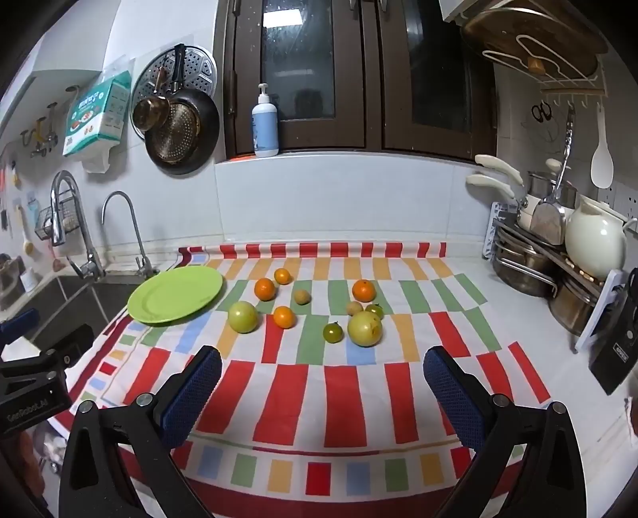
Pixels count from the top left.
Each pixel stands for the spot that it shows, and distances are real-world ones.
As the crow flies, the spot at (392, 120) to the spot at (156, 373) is 71 cm.
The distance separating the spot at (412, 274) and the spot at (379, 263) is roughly 9 cm.
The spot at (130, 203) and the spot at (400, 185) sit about 66 cm from each other.
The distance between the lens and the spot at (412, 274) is 51 cm.
